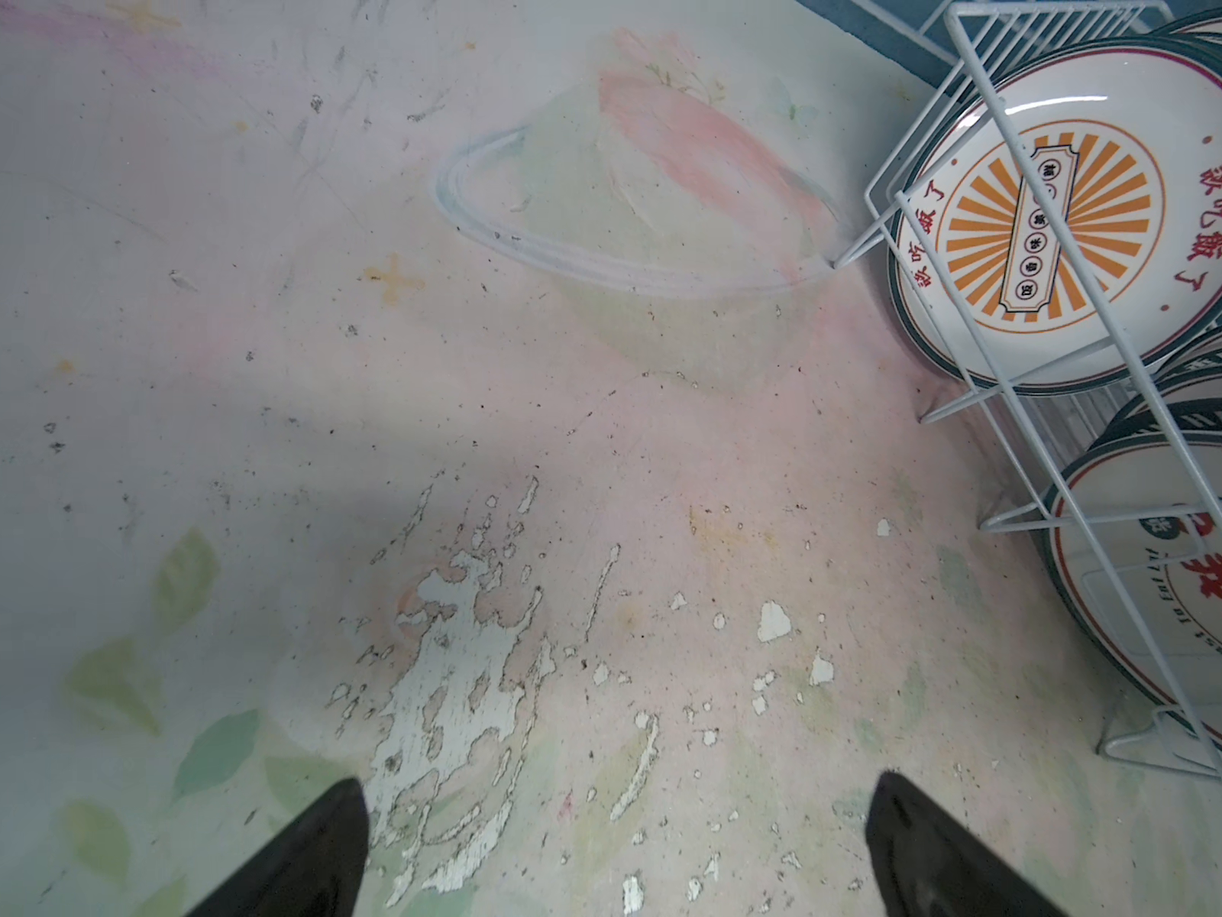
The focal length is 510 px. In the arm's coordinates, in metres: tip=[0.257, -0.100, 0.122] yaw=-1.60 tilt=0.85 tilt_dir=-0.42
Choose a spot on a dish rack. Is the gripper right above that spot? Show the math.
Dish rack: at (1139, 373)
Where the gripper would land: (486, 733)
Gap right in the image ≈ 0.246 m
Gap up in the image ≈ 0.134 m
Image right, in the arm's axes = (cos(yaw), sin(yaw)) = (cos(-1.60), sin(-1.60)) = (-0.029, -1.000)
Image up, in the arm's axes = (-sin(yaw), cos(yaw)) = (1.000, -0.029)
Move = gap right × image right + gap up × image up = 0.246 × (-0.029, -1.000) + 0.134 × (1.000, -0.029) = (0.127, -0.250) m
Goal = tip + move = (0.257, -0.100) + (0.127, -0.250) = (0.384, -0.350) m
Length of the move = √(0.127² + (-0.250)²) = 0.280 m
Lined up (within 0.02 m)? 0.280 ≥ 0.02, so no
